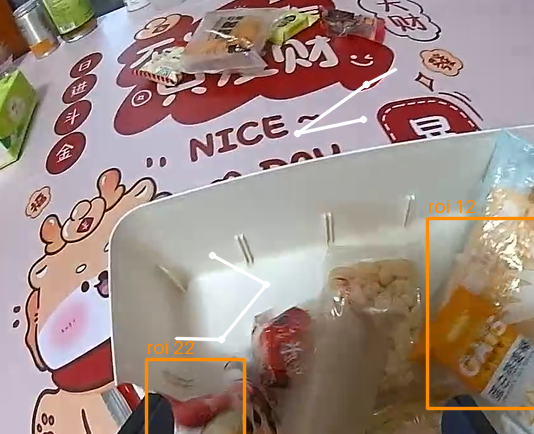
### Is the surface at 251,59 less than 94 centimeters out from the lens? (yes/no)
Yes.

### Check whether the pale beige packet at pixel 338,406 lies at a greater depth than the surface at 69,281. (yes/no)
No.

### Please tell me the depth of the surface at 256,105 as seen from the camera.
39.0 centimeters.

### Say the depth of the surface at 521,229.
19.7 centimeters.

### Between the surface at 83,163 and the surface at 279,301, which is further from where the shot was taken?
The surface at 83,163.

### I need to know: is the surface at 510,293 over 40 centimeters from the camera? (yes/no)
No.

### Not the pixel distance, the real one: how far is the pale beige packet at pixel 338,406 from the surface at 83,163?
35.5 centimeters.

